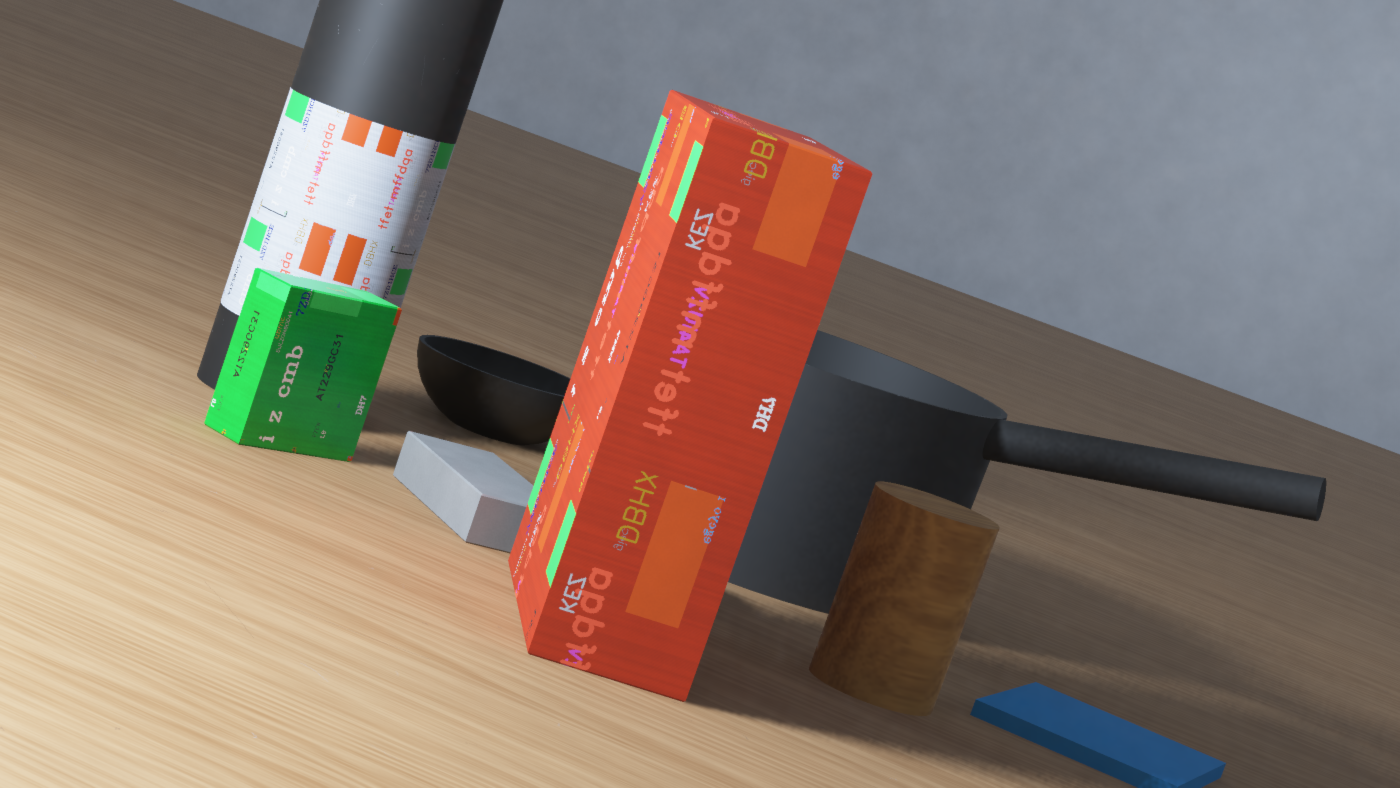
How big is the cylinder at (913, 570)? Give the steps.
Actual size ≈ 9.7 cm
Opposite edges: (866, 701), (940, 497)
Size in pixels = sqrt((940 - 866)^2 + (701 - 497)^2) = 217 px
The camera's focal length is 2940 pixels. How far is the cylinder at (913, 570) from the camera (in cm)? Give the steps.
Distance from the camera = focal length * actual size / size in pixels = 2940 * 9.7 / 217 = 131.4 cm
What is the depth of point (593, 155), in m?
4.40
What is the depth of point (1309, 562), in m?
2.40
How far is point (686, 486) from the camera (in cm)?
115.8
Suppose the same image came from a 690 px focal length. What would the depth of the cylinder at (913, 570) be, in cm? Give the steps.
Distance from the camera = focal length * actual size / size in pixels = 690 * 9.7 / 217 = 30.8 cm
